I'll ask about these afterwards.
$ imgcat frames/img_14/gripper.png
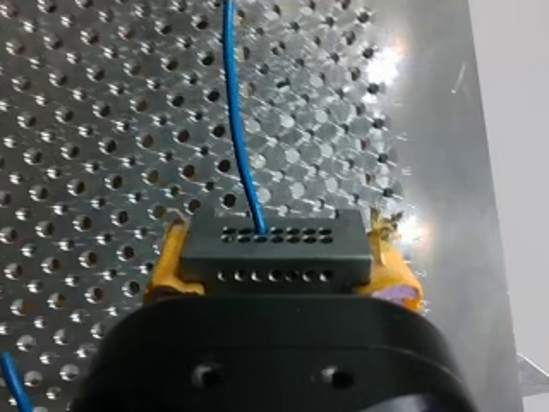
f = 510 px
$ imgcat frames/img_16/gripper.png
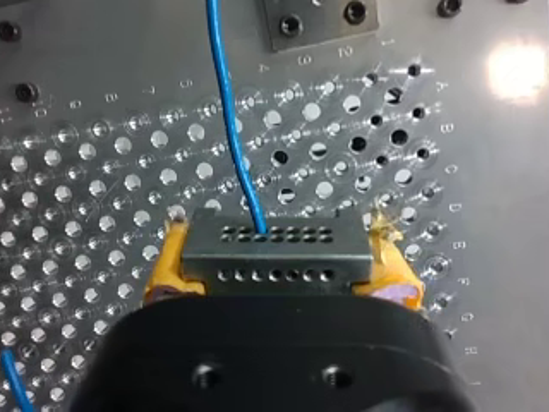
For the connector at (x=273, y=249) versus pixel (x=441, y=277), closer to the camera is the connector at (x=273, y=249).
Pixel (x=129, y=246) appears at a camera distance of two hundred eighty-six millimetres.
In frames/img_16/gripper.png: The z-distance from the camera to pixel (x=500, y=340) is two hundred seventy-three millimetres.
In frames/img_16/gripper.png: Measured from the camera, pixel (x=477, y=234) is two hundred sixty-one millimetres away.
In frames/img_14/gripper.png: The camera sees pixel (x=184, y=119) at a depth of two hundred ninety-one millimetres.
